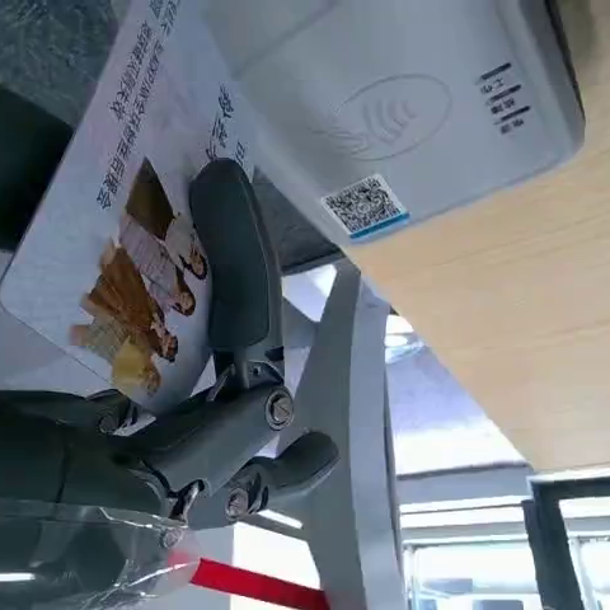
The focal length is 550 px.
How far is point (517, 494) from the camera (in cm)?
290.5
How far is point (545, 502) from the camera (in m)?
3.169
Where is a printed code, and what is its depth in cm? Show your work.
Location: (364, 206)
Endpoints: (338, 220), (394, 195)
Size in the image = sqrt((394 - 338)**2 + (220 - 195)**2) = 61 px
Actual size ~ 2.0 cm
Depth = focal length * actual size / size in the image = 550 * 2.0 / 61 = 18.0 cm
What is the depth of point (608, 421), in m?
0.420
